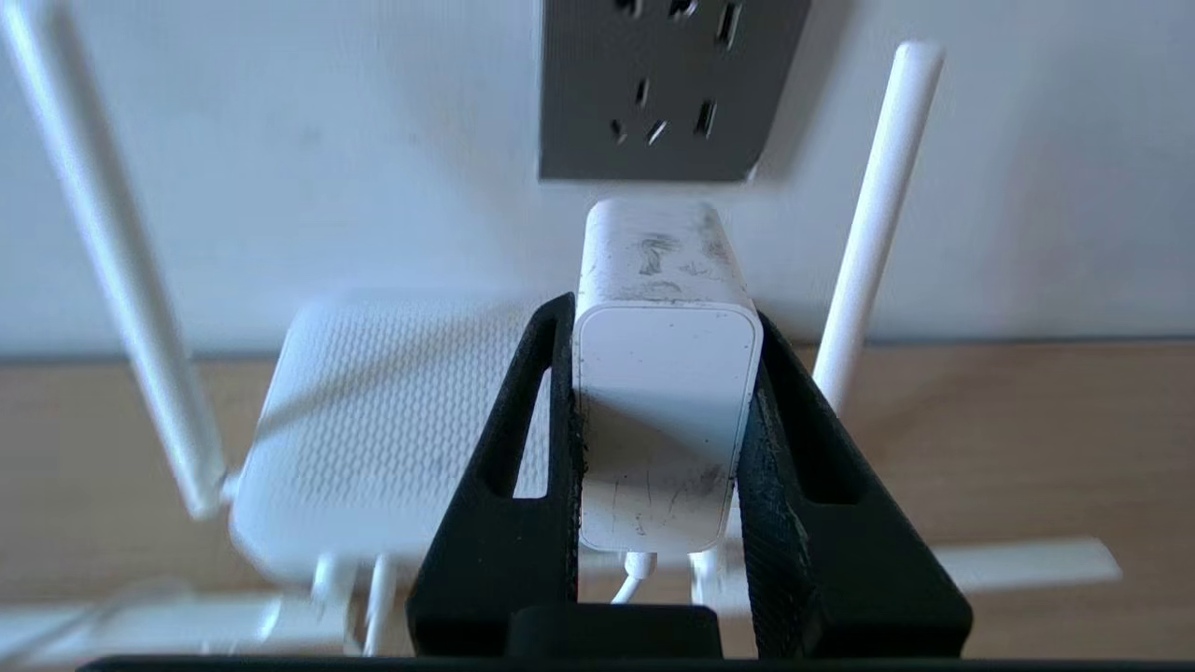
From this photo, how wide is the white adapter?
3.0 centimeters
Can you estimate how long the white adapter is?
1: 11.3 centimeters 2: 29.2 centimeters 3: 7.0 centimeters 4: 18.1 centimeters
3: 7.0 centimeters
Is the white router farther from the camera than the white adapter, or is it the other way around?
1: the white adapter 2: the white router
2: the white router
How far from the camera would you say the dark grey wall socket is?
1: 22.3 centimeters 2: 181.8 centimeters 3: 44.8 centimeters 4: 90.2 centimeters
1: 22.3 centimeters
